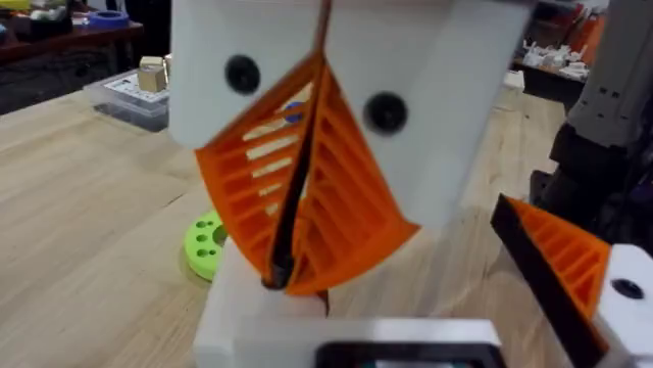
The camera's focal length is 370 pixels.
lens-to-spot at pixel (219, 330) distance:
10 cm
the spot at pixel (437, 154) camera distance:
11 cm
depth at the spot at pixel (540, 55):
183 cm
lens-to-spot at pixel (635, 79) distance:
35 cm
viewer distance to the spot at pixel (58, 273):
33 cm
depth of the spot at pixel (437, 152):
11 cm
